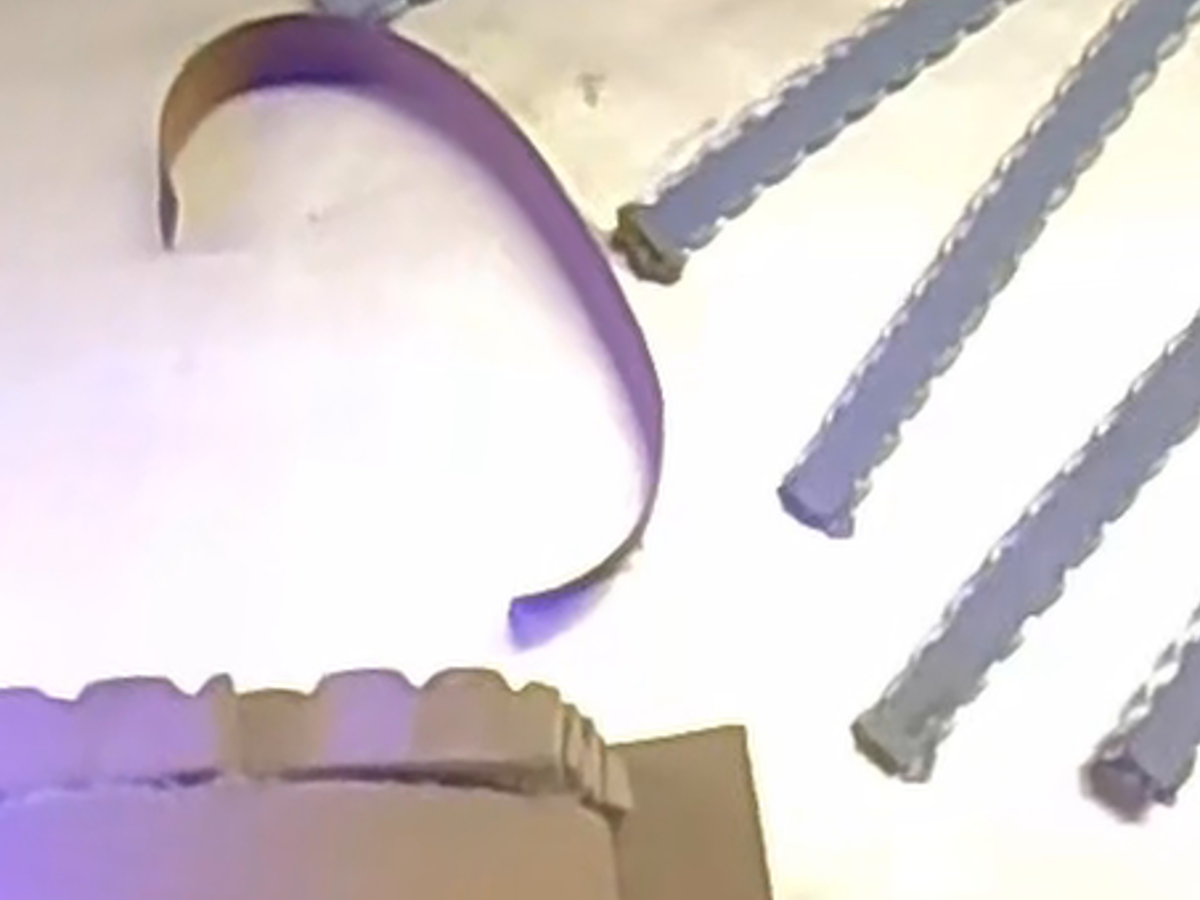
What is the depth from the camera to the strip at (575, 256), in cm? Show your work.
Edge pixels: (202, 43), (643, 535)
True size across the view ≈ 10.8 cm
Size in the image = √((643 − 202)² + (535 − 43)²) = 661 px
Focal length ≈ 1990 px
Distance from the camera = focal length × true size / size in the image = 1990 × 10.8 / 661 = 32.5 cm
